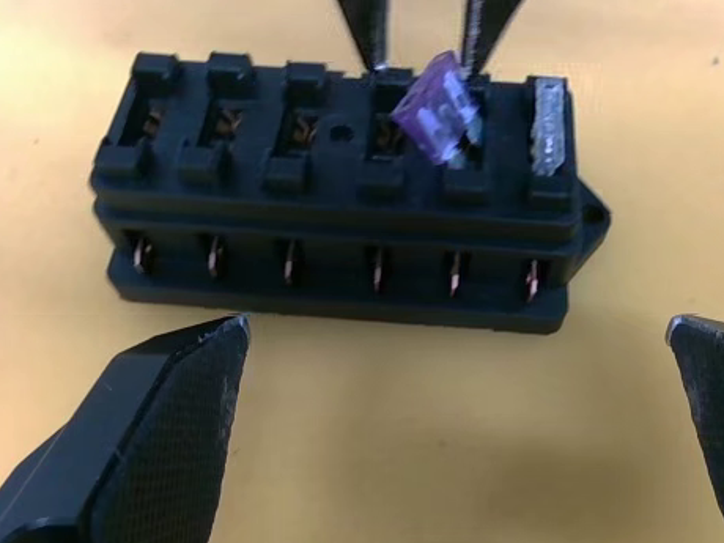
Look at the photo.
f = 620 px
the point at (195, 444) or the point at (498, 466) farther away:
The point at (498, 466)
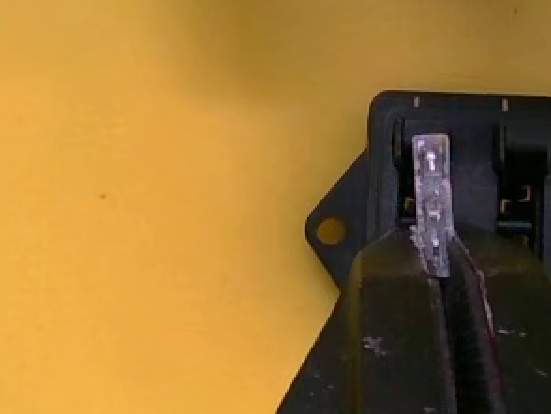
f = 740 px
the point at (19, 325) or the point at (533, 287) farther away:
The point at (19, 325)
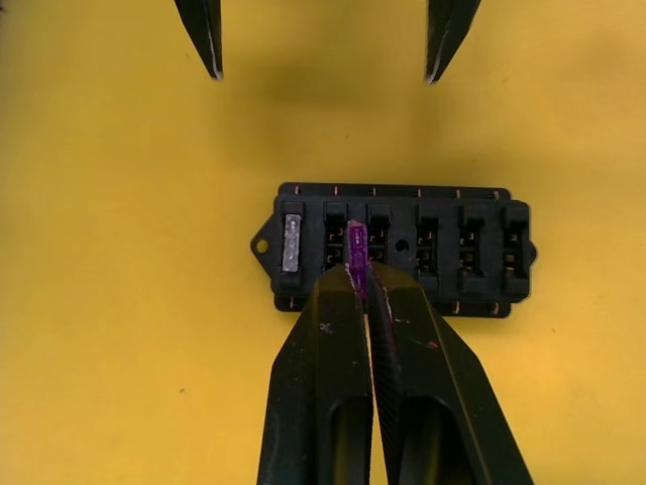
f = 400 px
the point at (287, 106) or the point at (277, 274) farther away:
The point at (287, 106)
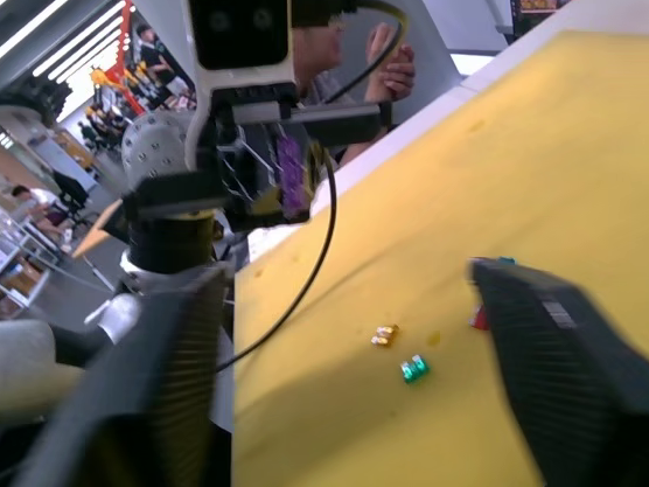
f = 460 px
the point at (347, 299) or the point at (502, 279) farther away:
The point at (347, 299)
